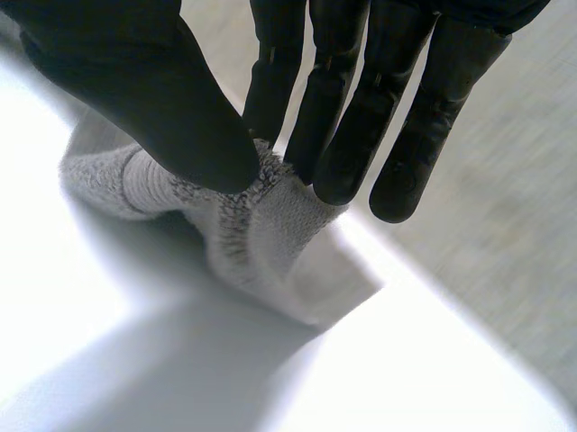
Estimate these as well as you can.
- the surface at x=414, y=222 distance from lens: 57.2 cm
- the surface at x=489, y=130 depth estimate: 50.2 cm
- the surface at x=515, y=270 z distance from camera: 51.2 cm
- deeper of the surface at x=442, y=360 and the surface at x=559, y=113: the surface at x=559, y=113
- the surface at x=533, y=288 camera depth: 50.4 cm
- range to the surface at x=518, y=353: 52.3 cm
- dist the surface at x=559, y=113 to the surface at x=442, y=360: 35.4 cm
